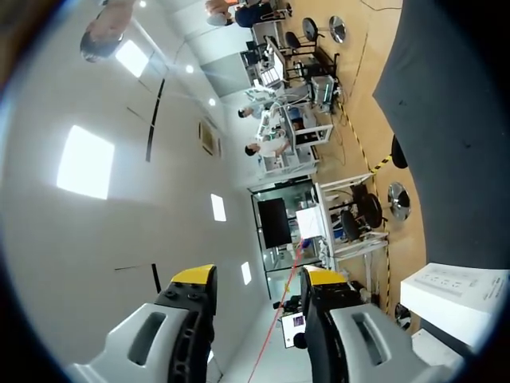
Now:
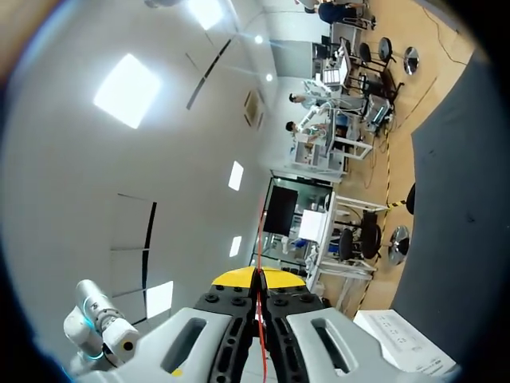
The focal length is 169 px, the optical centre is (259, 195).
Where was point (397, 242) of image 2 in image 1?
[396, 200]
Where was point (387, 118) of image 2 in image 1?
[336, 92]
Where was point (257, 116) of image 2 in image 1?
[215, 143]
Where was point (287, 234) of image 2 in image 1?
[289, 240]
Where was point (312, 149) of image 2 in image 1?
[278, 152]
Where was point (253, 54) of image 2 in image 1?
[189, 85]
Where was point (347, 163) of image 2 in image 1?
[316, 150]
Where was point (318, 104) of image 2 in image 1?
[267, 108]
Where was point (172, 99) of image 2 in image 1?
[130, 157]
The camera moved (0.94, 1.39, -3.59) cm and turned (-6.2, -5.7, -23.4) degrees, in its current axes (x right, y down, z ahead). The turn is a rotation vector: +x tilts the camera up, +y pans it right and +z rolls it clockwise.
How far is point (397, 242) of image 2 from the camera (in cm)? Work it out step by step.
Same point in image 1: (396, 200)
Lens distortion: too large to triangulate
Depth ≈ 112.1 cm
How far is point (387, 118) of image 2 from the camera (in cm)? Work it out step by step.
Same point in image 1: (336, 92)
Lens distortion: too large to triangulate
Depth ≈ 158.7 cm
